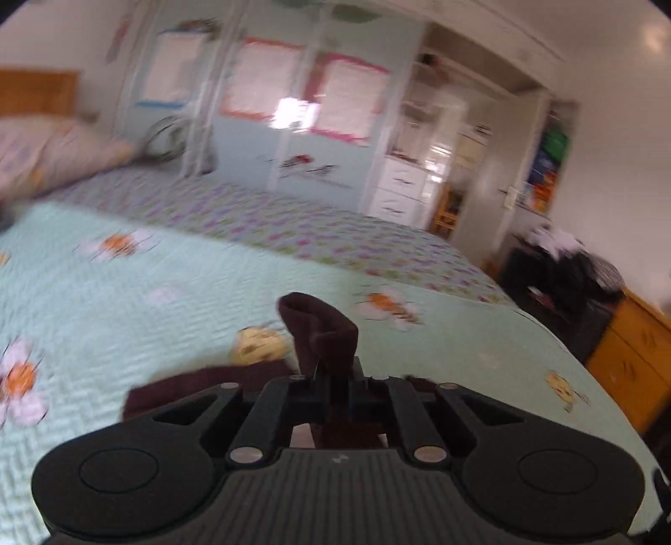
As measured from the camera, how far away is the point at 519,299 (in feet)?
4.96

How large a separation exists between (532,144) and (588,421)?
7.912 ft

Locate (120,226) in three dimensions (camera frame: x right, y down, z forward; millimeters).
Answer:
(-527, -152, 604)

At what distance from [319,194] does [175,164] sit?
3.731 feet

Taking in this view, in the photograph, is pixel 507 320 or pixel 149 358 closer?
pixel 149 358

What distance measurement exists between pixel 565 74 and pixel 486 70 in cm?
79.4

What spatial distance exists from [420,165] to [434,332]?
1947 mm

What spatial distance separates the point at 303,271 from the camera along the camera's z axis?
2.174 ft

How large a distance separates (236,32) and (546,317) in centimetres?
271.0

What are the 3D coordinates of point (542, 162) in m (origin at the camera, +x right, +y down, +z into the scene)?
(1.690, -1.061, 2.058)

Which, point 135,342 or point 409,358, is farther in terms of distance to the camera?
point 409,358

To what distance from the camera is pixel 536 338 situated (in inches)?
27.33

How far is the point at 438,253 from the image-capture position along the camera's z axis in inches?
47.19

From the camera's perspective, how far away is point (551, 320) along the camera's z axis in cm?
131.1

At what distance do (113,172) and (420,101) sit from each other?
247.7 centimetres

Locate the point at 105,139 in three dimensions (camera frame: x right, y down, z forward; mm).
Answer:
(-1037, -662, 966)

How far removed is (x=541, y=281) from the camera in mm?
1552

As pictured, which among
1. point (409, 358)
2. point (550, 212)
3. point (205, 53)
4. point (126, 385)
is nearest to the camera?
point (126, 385)

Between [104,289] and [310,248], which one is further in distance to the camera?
[310,248]

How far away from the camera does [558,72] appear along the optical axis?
70.43 inches

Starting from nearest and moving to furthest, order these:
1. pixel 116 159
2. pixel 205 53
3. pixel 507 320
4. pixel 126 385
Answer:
pixel 126 385
pixel 507 320
pixel 116 159
pixel 205 53

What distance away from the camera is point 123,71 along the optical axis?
4.764 ft

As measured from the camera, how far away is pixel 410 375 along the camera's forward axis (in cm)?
44.6
